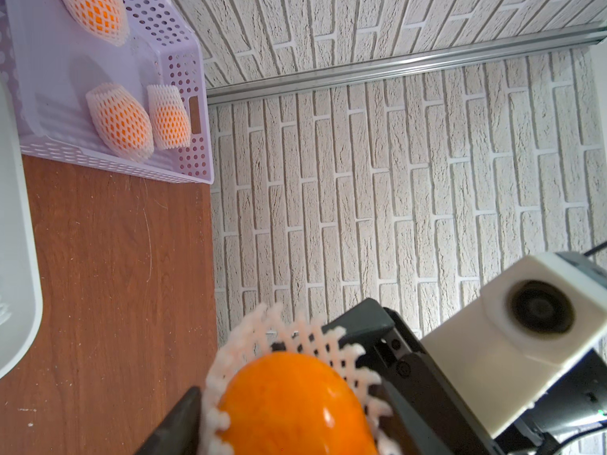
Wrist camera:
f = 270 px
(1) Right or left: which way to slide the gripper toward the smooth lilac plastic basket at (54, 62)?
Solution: left
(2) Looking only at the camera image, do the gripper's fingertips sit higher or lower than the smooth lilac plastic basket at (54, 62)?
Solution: lower
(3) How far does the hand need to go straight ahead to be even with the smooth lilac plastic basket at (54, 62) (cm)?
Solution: 30.4 cm
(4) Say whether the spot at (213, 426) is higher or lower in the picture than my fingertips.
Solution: lower
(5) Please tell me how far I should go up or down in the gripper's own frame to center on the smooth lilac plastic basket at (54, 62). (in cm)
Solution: up 12.1 cm
